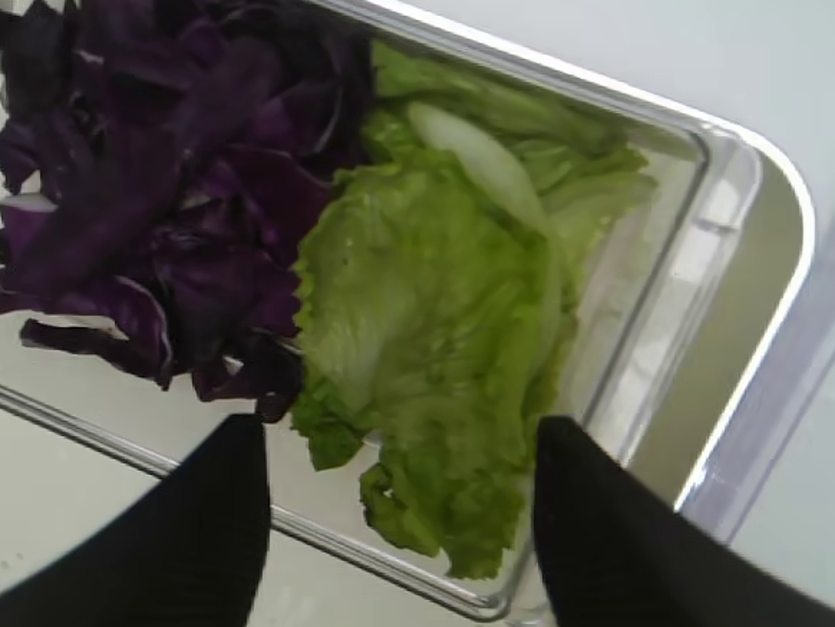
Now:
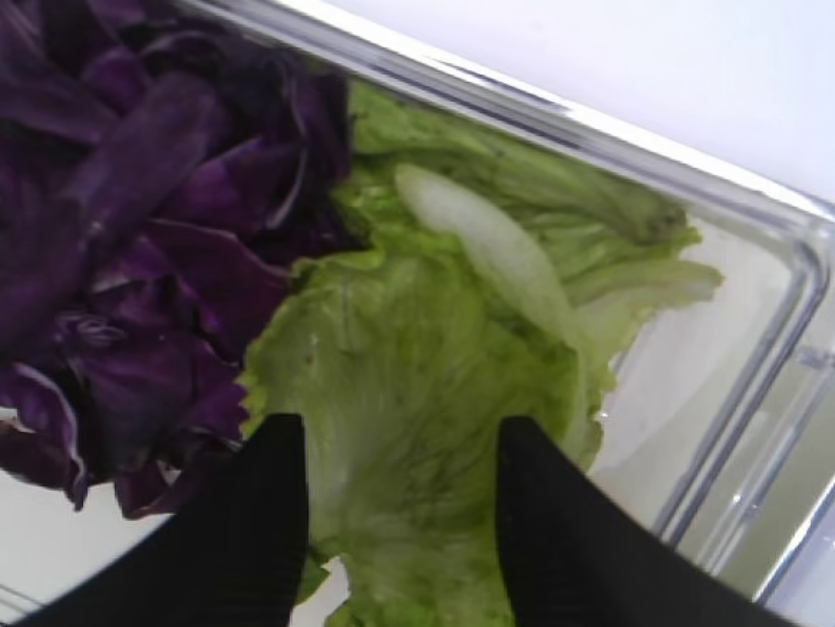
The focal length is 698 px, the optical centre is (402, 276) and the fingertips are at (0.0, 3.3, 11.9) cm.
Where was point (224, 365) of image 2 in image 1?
[279, 270]
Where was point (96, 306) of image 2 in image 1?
[183, 221]
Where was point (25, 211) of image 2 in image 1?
[132, 145]
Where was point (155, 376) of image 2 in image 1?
[225, 283]
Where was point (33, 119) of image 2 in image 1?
[142, 73]
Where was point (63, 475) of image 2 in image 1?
[153, 366]
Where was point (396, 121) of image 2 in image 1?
[408, 69]
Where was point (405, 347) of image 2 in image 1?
[418, 244]
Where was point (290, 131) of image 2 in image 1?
[330, 73]
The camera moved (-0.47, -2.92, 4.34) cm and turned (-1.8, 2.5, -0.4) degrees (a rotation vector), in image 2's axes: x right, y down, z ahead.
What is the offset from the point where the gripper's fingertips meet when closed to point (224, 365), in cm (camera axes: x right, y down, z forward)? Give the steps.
Same point in image 1: (279, 270)
Lens distortion: small
Corrected for the turn = (279, 270) rotated by (1.8, -2.5, 0.4) degrees = (247, 247)
Disparity in y = 247 - 365 = -118 px
Pixels from centre = 247 - 276 = -29 px
Depth = (focal length * move down - pixels from centre * move ahead) / disparity = (698 * (-2.92) - (-29) * 4.34) / (-118) = (-2038.16 - (-125.86)) / (-118) = -1912.3 / (-118) = 16.2 cm
Right of the camera = (x - centre x) * depth / focal length = (224 - 402) * 16.2 / 698 = -4.1 cm
Down from the camera = (y - centre y) * depth / focal length = (365 - 276) * 16.2 / 698 = 2.1 cm
From the fingertips = (right, down, depth) - fingertips = (-4.1, 2.1, 16.2) - (0.0, 3.3, 11.9) = (-4.1, -1.2, 4.3) cm
If I closed now, would that point be between the fingertips? no
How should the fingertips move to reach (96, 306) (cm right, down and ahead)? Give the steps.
Same point in image 1: (183, 221)
Lens distortion: small
Corrected for the turn = (183, 221) rotated by (1.8, -2.5, 0.4) degrees = (149, 196)
Disparity in y = 196 - 306 = -110 px
Pixels from centre = 196 - 276 = -80 px
Depth = (focal length * move down - pixels from centre * move ahead) / disparity = (698 * (-2.92) - (-80) * 4.34) / (-110) = (-2038.16 - (-347.2)) / (-110) = -1690.96 / (-110) = 15.4 cm
Right of the camera = (x - centre x) * depth / focal length = (96 - 402) * 15.4 / 698 = -6.8 cm
Down from the camera = (y - centre y) * depth / focal length = (306 - 276) * 15.4 / 698 = 0.7 cm
From the fingertips = (right, down, depth) - fingertips = (-6.8, 0.7, 15.4) - (0.0, 3.3, 11.9) = (-6.8, -2.6, 3.5) cm
If I closed now, would that point be between the fingertips? no
